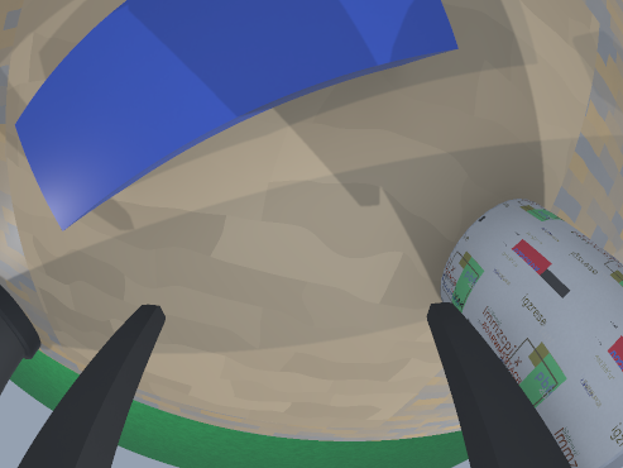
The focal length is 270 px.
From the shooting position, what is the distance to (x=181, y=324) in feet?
0.413

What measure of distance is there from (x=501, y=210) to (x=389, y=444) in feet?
8.558

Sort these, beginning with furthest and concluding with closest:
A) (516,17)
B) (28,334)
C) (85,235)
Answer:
(28,334) > (85,235) > (516,17)

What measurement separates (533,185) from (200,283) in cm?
16.6

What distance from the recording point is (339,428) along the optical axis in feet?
0.649

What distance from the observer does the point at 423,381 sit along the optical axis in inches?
6.43

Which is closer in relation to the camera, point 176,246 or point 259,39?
point 259,39

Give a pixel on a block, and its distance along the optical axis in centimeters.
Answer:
(204, 76), 4.4 centimeters

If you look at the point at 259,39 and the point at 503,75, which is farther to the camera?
the point at 503,75

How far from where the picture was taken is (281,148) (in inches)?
3.47

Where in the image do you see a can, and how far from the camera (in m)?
(554, 325), 0.050 m

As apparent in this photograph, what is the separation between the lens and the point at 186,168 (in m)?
0.089

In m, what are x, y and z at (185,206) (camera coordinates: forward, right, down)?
(0.096, -0.049, -0.011)

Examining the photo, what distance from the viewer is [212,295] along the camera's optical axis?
11.7 centimetres

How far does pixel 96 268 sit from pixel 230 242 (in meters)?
0.083

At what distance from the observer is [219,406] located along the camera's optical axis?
17.1cm

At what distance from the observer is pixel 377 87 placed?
79mm

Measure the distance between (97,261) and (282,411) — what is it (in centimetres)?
16.6

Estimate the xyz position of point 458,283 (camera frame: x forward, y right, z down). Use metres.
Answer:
(0.098, 0.061, 0.021)
